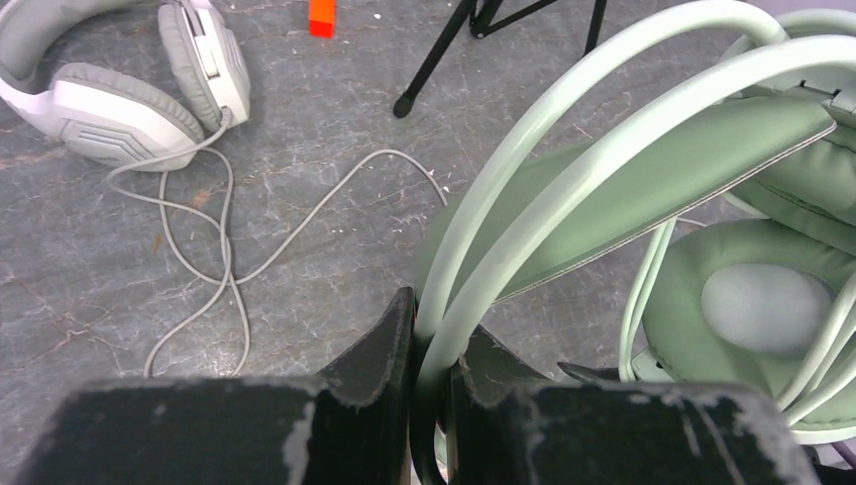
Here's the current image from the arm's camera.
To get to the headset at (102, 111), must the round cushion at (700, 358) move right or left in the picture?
Left
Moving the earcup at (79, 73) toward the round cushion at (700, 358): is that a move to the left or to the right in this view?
Right
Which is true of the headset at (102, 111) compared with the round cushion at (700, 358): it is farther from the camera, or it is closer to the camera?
Farther
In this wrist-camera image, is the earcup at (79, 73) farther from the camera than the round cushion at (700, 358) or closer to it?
Farther
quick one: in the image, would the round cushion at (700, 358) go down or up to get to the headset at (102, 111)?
Up
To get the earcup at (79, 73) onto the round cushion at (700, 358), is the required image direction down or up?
Down
